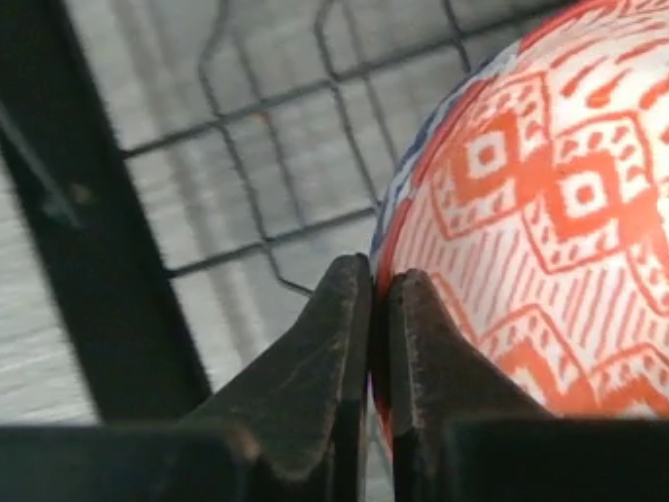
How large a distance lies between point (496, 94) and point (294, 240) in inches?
4.98

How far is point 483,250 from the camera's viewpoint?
0.146 meters

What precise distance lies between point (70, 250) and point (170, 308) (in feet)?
0.140

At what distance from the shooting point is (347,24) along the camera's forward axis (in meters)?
0.241

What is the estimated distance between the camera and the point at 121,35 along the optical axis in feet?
0.851

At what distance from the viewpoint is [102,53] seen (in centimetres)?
26.3

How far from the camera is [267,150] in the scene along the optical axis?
0.258 m

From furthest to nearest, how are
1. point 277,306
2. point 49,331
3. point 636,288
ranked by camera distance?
1. point 49,331
2. point 277,306
3. point 636,288

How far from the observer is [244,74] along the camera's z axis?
9.96 inches

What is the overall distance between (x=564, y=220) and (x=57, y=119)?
131 millimetres

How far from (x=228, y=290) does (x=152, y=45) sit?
8.0 centimetres

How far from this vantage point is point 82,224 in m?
0.212

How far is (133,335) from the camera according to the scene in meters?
0.227

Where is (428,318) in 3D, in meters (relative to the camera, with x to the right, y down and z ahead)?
(0.013, 0.009, 0.113)

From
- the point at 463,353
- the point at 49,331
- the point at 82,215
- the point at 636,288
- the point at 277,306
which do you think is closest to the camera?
the point at 463,353

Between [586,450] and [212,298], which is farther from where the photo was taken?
[212,298]

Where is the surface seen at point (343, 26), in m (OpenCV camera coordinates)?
(0.003, -0.066, 0.242)

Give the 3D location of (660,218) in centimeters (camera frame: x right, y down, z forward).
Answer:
(6.2, -0.6, 15.6)

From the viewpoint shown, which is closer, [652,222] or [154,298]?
[652,222]

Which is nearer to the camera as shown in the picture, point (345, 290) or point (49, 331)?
point (345, 290)

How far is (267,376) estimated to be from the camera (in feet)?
0.313

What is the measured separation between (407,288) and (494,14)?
0.431 feet
